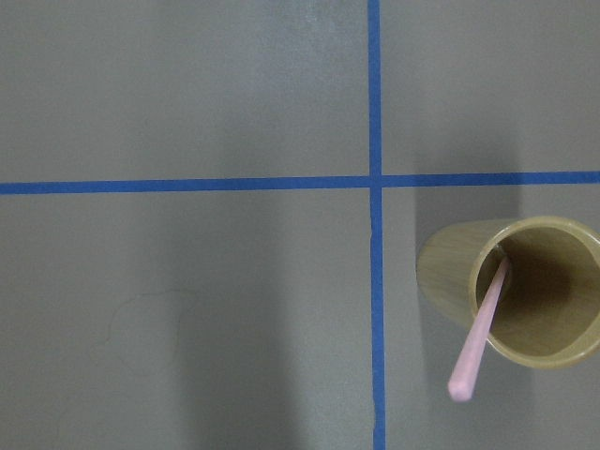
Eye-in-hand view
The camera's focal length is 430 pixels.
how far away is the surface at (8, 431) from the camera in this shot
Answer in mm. It's 369 mm away.
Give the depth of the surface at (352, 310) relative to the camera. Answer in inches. About 14.0 in.
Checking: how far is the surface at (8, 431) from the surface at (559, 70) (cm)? About 55.1 cm.
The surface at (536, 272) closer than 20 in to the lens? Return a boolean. True
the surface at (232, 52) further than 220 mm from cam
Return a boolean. True
